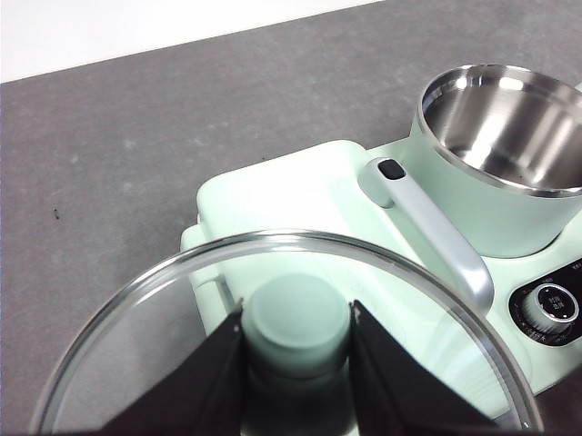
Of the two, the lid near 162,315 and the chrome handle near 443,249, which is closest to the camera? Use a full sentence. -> Measured from the camera, the closer of the lid near 162,315 and the chrome handle near 443,249 is the lid.
